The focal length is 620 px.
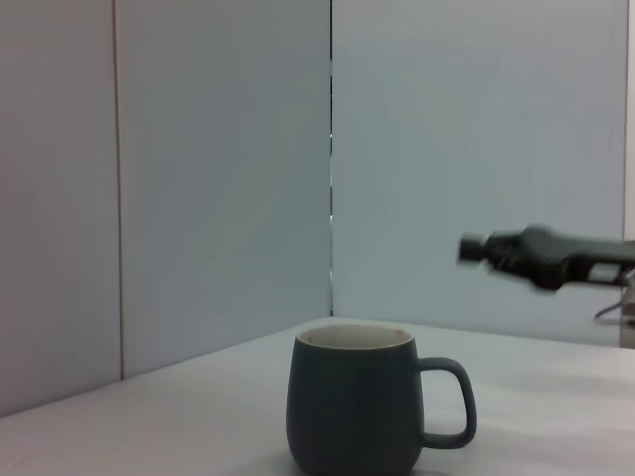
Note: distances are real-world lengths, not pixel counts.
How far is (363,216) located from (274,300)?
0.192 meters

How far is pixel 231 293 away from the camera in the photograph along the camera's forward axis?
75.0 centimetres

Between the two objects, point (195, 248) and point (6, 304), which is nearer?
point (6, 304)

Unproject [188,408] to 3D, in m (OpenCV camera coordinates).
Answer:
(-0.111, 0.147, 0.537)

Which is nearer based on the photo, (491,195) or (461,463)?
(461,463)

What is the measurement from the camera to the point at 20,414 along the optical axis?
525 millimetres

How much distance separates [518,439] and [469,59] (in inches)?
20.59

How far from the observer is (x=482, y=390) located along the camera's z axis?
58.2cm

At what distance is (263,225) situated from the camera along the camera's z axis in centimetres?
79.5

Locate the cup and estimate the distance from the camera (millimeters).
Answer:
(353, 415), 382 millimeters

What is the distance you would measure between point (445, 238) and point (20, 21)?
56.9 cm

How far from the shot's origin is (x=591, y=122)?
2.457 ft

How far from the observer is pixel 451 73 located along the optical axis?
2.719ft

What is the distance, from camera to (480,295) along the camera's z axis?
834 millimetres

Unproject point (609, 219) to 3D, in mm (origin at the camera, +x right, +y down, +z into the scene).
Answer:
(347, -22, 749)

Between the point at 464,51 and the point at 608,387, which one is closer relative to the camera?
the point at 608,387

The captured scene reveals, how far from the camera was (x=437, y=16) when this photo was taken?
2.733 feet

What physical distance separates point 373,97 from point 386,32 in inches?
3.51
